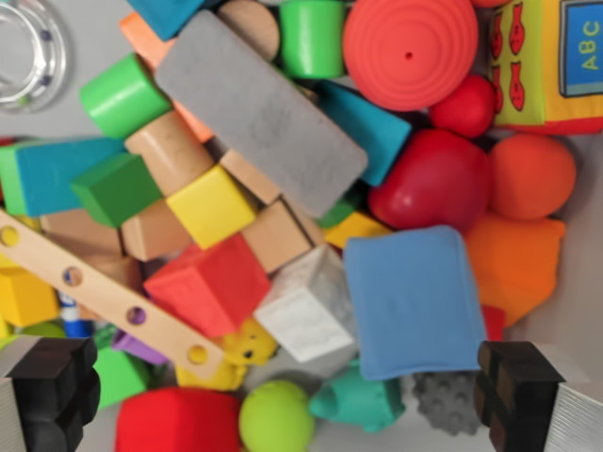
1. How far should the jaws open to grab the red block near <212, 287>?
7.0 cm
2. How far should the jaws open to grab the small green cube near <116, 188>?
4.7 cm
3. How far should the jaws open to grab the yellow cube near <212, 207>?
4.6 cm
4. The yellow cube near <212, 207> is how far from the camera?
32.4 cm
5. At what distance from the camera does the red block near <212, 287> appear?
31.8 cm
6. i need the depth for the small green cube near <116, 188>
30.9 cm
